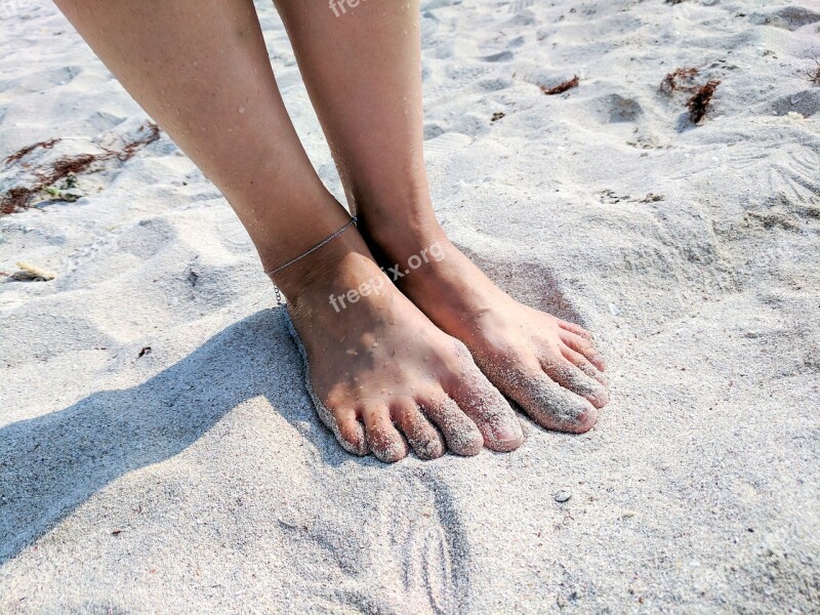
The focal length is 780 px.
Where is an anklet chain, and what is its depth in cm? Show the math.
Position in the image: (304, 255)
Endpoints: (274, 284), (355, 216)
Span in the image = sqrt((355 - 274)^2 + (284 - 216)^2) = 106 px
True span: about 7.5 cm
Distance from the camera = focal length * true span / span in the image = 780 * 7.5 / 106 = 55.2 cm
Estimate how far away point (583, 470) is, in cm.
47.1
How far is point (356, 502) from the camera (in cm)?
45.9
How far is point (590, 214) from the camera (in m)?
0.644
